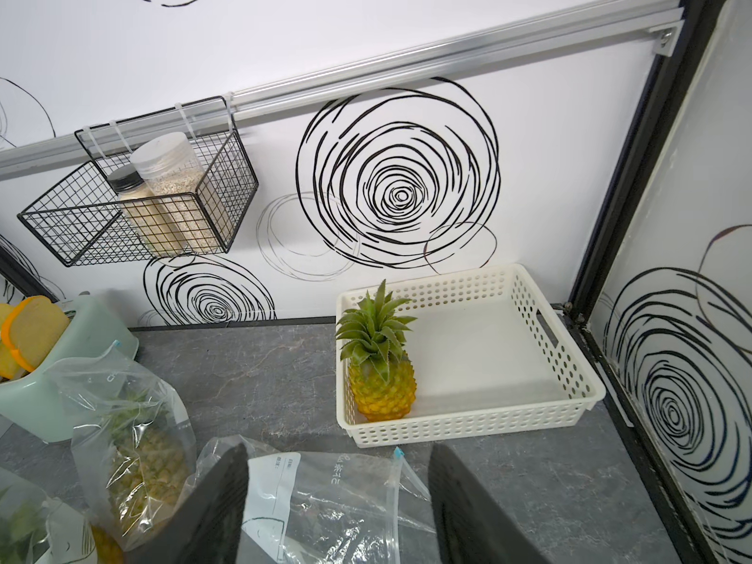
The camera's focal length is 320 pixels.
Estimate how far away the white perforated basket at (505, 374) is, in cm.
51.9
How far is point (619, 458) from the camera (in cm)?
40.5
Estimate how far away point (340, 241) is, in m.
0.59
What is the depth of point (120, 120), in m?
0.46
